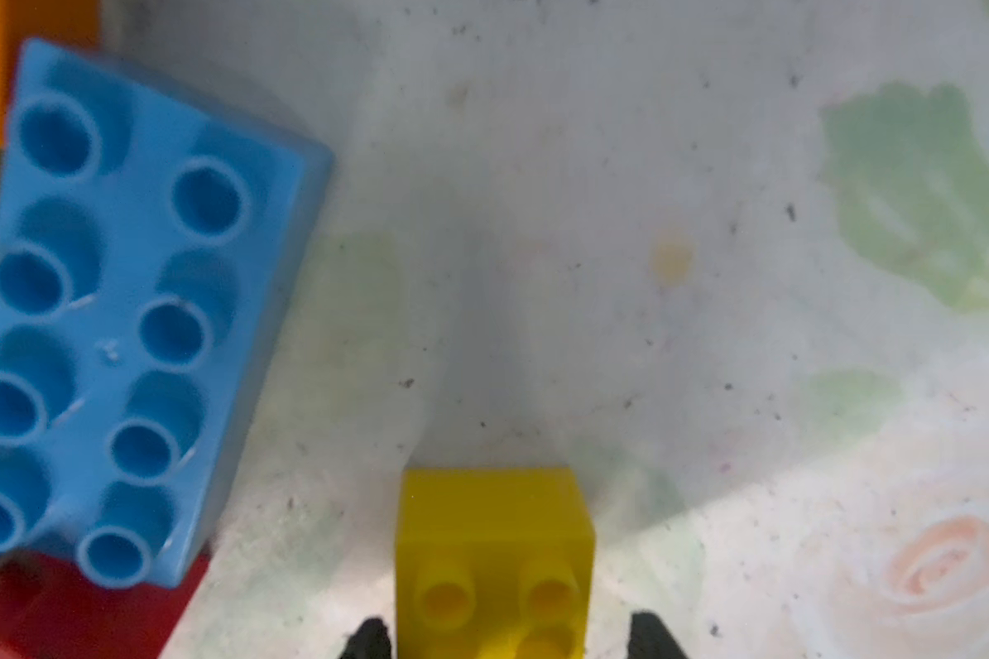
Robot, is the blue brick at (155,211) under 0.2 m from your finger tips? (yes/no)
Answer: yes
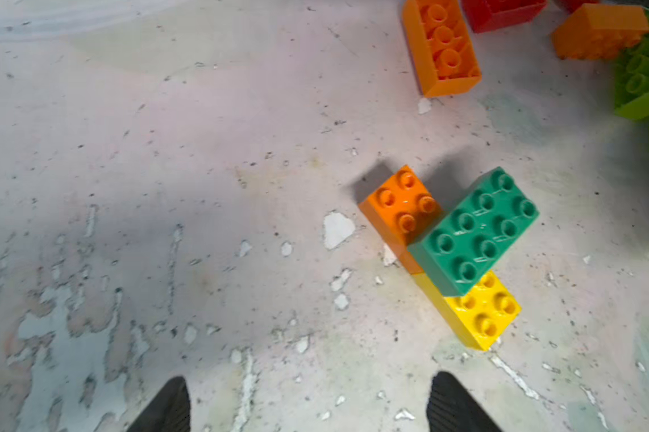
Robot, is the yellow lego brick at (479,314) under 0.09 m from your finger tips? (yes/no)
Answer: no
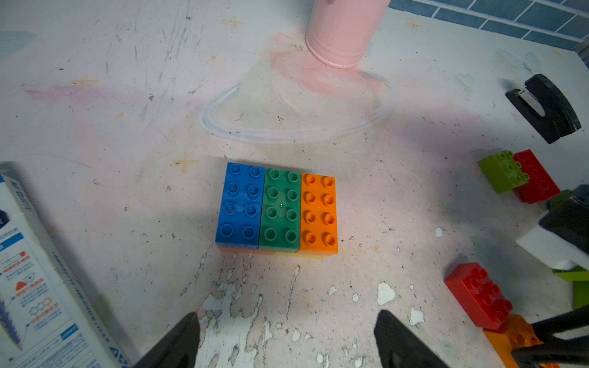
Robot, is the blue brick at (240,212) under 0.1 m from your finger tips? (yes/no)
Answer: yes
